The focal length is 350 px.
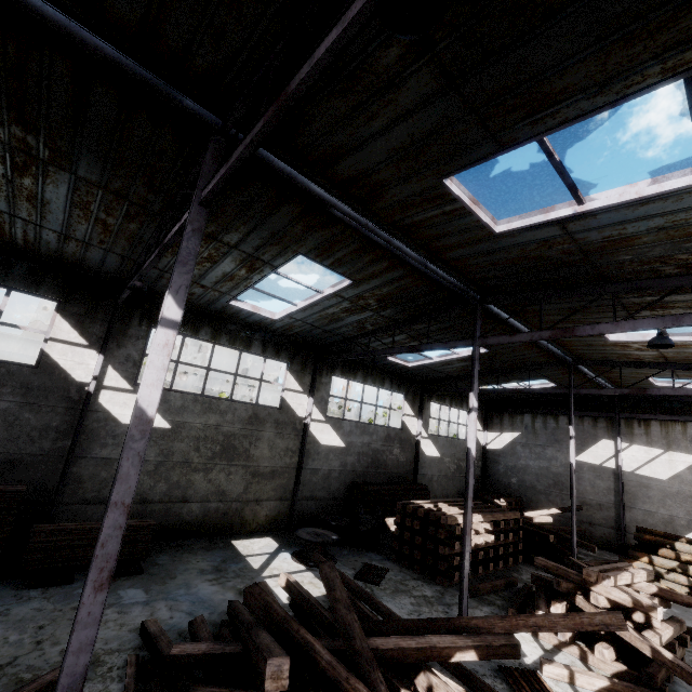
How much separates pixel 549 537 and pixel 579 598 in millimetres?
6821

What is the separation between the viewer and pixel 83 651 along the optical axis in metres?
3.82

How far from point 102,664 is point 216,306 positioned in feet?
31.2

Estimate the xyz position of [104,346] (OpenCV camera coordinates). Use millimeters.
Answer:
(-7437, 17, 10648)

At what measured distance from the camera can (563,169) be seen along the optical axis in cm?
508

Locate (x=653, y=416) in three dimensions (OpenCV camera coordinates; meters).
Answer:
(16.54, 3.81, 18.61)

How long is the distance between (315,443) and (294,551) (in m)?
4.57

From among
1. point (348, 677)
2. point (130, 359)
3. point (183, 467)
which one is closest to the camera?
point (348, 677)

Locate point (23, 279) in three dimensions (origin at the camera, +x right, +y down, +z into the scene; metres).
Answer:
(-9.11, -1.88, 9.77)

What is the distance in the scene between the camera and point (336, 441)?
54.1ft

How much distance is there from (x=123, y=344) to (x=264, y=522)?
8.50m

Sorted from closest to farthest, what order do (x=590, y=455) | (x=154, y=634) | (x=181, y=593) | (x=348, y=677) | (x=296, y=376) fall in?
1. (x=348, y=677)
2. (x=154, y=634)
3. (x=181, y=593)
4. (x=296, y=376)
5. (x=590, y=455)

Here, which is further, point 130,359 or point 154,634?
point 130,359

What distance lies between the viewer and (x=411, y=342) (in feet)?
48.0

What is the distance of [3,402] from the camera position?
30.5ft

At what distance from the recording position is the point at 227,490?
12.9m

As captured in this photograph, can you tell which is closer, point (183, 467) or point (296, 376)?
point (183, 467)

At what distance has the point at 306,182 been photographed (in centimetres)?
648

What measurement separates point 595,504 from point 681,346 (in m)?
13.0

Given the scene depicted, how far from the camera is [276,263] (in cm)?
938

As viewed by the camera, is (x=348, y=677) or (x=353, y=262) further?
(x=353, y=262)

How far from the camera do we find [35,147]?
245 inches

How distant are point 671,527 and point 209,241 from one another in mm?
24292
